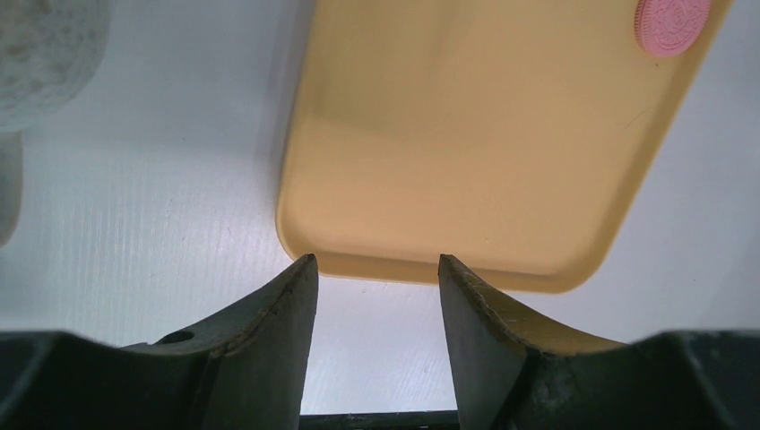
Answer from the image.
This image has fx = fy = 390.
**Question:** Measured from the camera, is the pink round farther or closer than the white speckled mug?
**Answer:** Farther

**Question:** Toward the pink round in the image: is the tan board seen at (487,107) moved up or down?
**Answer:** Up

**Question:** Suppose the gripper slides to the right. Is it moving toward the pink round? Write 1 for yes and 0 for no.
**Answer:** 1

